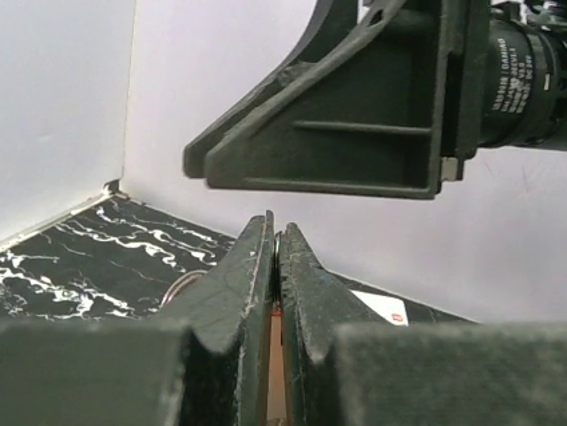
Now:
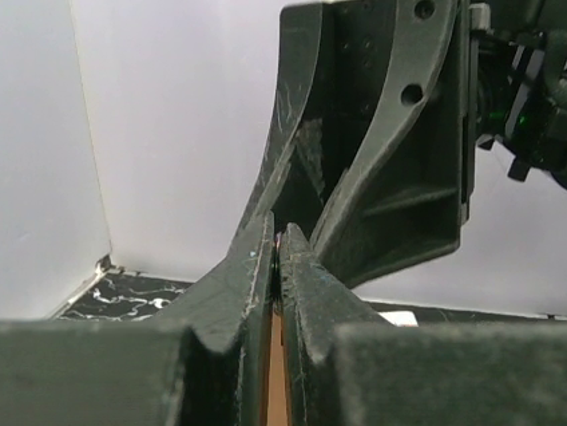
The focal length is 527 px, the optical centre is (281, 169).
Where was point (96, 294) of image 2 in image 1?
[100, 211]
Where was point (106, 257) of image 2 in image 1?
[115, 182]
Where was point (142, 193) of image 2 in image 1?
[166, 127]
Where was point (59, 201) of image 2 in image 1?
[86, 113]
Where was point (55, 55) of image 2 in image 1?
out of view
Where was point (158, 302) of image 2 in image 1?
[158, 233]
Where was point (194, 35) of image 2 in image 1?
out of view
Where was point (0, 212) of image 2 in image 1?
[29, 107]
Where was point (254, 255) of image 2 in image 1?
on the gripper
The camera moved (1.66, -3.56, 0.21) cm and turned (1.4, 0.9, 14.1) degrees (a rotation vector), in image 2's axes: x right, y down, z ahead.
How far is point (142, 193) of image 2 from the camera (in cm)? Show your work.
In image 1: (166, 127)
Lens distortion: small
With the camera's turn undone = (166, 127) rotated by (-1.4, -0.9, -14.1) degrees = (152, 170)
Parallax in y = 170 - 193 = -23 px
Pixels from centre = 170 - 169 = 1 px
Depth = (focal length * move down - pixels from centre * move ahead) / parallax = (527 * (-3.56) - 1 * 0.21) / (-23) = (-1876.12 - 0.21) / (-23) = -1876.33 / (-23) = 81.6 cm
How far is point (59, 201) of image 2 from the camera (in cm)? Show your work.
In image 1: (86, 113)
Lens distortion: small
With the camera's turn undone = (86, 113) rotated by (-1.4, -0.9, -14.1) degrees = (71, 176)
Parallax in y = 176 - 201 = -25 px
Pixels from centre = 176 - 169 = 7 px
Depth = (focal length * move down - pixels from centre * move ahead) / parallax = (527 * (-3.56) - 7 * 0.21) / (-25) = (-1876.12 - 1.47) / (-25) = -1877.59 / (-25) = 75.1 cm
